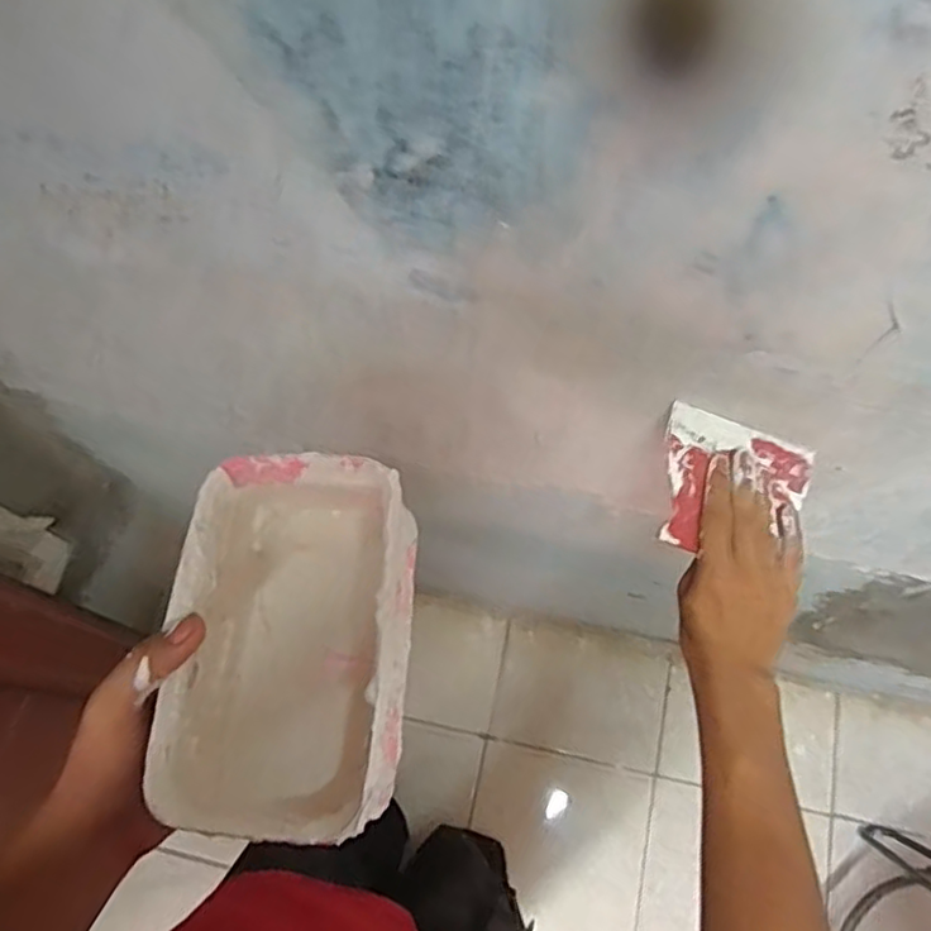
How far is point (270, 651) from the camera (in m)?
0.366
